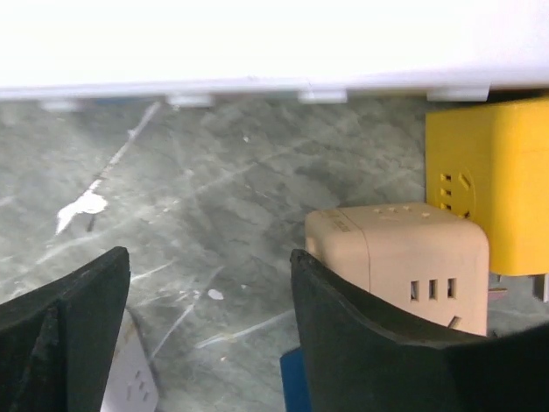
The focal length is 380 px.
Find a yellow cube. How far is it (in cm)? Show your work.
Position in the image: (506, 149)
Opposite edges: (506, 103), (506, 274)
Size in the image = 274 - 103 = 171 px
Actual size: about 5.7 cm
Depth = focal length * actual size / size in the image = 380 * 5.7 / 171 = 12.7 cm
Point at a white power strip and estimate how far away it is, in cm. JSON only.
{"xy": [130, 398], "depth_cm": 17.9}
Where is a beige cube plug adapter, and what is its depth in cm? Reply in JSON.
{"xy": [405, 250], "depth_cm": 13.2}
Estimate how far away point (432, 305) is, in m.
0.13
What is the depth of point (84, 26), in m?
0.10
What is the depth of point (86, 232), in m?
0.20
